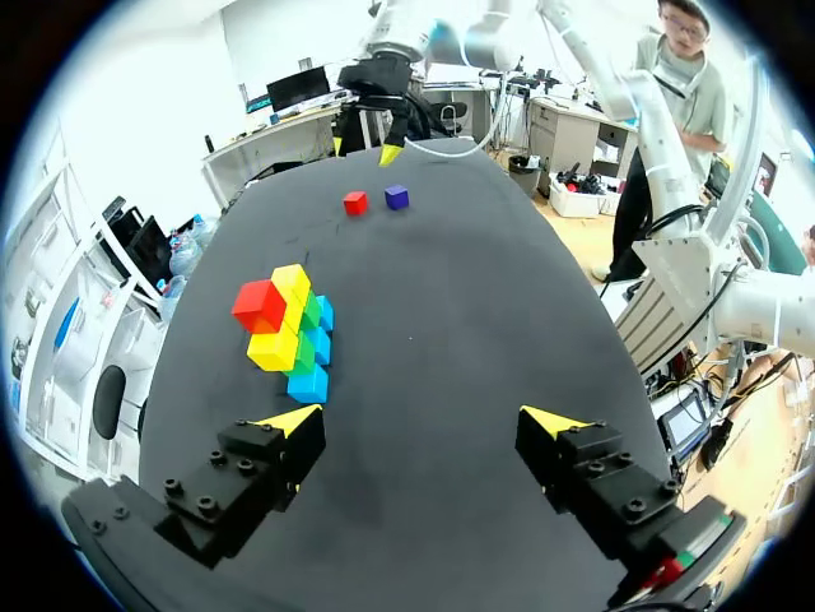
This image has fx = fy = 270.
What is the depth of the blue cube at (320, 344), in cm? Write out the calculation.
Real size ≈ 3.8 cm
Edge pixels: (314, 328), (327, 363)
Apparent size = √((327 - 314)² + (363 - 328)²) = 37 px
Depth = focal length × real size / apparent size = 270 × 3.8 / 37 = 27.7 cm
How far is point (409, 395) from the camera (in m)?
0.242
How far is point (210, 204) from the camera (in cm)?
201.4
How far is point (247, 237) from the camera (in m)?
0.447
